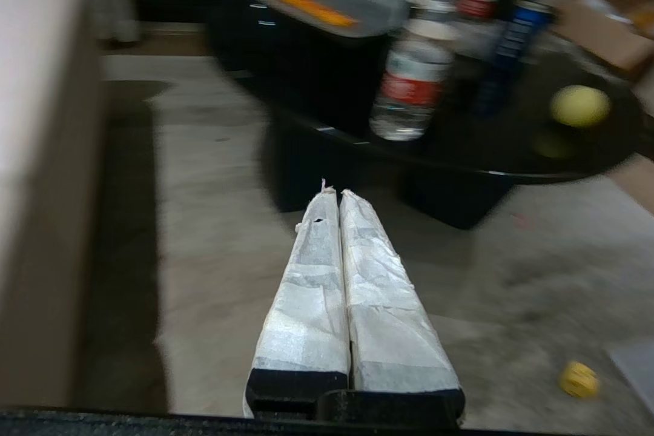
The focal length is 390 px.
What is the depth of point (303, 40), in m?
0.766
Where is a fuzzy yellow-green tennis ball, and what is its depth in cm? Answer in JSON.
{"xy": [581, 102], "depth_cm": 62.3}
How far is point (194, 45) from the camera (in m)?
1.592
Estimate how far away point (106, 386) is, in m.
0.681
